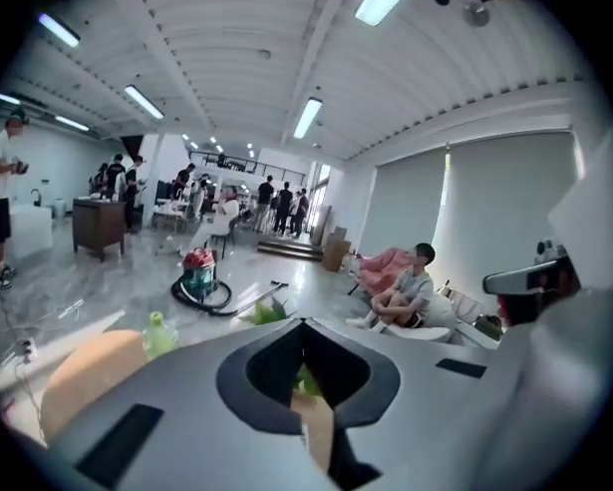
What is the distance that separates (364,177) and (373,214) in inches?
39.39

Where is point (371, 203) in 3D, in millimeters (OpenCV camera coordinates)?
(1459, -951, 3196)

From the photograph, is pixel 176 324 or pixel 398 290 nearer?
pixel 176 324

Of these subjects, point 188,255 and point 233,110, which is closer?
point 188,255

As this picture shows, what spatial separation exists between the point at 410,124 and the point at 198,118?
13.870 ft

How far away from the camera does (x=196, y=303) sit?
3.403 feet

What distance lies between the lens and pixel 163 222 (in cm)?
301.6

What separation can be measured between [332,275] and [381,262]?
106.9 centimetres

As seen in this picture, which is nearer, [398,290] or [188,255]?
[188,255]

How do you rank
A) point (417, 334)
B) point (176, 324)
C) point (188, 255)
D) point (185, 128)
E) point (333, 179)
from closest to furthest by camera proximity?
point (176, 324), point (417, 334), point (188, 255), point (185, 128), point (333, 179)

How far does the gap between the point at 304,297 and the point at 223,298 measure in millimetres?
964

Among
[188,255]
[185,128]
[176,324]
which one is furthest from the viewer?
[185,128]

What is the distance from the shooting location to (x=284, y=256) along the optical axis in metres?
3.507

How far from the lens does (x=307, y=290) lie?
2.093 meters

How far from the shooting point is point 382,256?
2.255 metres

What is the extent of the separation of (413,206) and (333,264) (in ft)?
6.197

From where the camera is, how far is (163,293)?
1.088 m

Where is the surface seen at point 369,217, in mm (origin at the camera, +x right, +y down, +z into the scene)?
(1401, -632, 3212)

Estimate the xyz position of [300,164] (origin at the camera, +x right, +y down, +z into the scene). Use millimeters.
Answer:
(-188, -2761, 4751)

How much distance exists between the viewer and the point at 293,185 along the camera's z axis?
483.3 centimetres

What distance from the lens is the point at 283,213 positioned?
4521mm

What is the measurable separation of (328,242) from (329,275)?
83.6 cm

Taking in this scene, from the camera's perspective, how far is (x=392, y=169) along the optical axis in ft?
8.696
